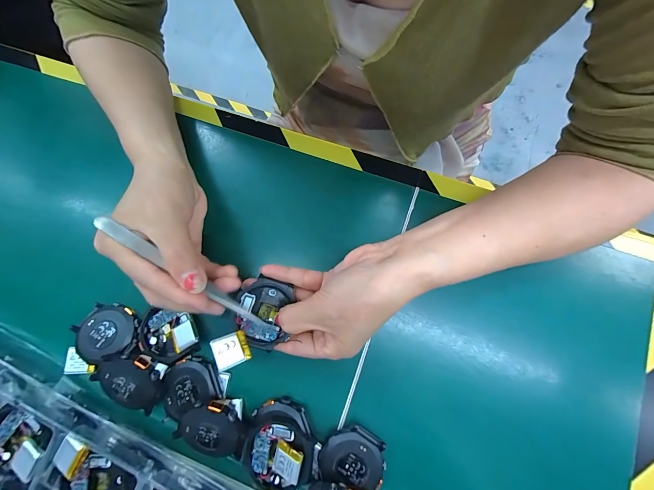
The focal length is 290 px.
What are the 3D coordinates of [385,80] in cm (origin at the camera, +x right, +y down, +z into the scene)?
(4.8, -13.5, 23.6)

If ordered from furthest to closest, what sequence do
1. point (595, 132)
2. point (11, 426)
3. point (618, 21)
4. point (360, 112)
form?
1. point (360, 112)
2. point (11, 426)
3. point (595, 132)
4. point (618, 21)

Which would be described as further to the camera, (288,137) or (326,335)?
(288,137)

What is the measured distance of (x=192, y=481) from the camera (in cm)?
22.0

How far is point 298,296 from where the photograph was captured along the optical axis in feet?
0.752

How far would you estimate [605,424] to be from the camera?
24.2 cm

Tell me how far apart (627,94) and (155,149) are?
1.018 feet

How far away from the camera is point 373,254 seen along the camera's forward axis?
0.669ft

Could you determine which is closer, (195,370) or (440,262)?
(440,262)

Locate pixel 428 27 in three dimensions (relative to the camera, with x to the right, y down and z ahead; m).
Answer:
(0.063, -0.136, 0.180)

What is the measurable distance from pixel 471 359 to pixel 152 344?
26.9 cm

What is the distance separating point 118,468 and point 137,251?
0.534ft

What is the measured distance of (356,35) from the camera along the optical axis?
21.2cm

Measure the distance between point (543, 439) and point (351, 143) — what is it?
15.42 inches

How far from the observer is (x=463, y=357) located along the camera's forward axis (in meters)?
0.236

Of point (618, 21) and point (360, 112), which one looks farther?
point (360, 112)

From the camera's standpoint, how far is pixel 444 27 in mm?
178

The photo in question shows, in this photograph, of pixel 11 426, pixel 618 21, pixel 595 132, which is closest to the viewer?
pixel 618 21

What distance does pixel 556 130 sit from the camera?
105.7 centimetres

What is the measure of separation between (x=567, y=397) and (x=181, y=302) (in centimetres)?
35.5

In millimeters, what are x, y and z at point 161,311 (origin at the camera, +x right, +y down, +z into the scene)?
(-146, 59, 255)

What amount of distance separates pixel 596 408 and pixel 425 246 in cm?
23.0

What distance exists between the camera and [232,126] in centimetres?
30.0
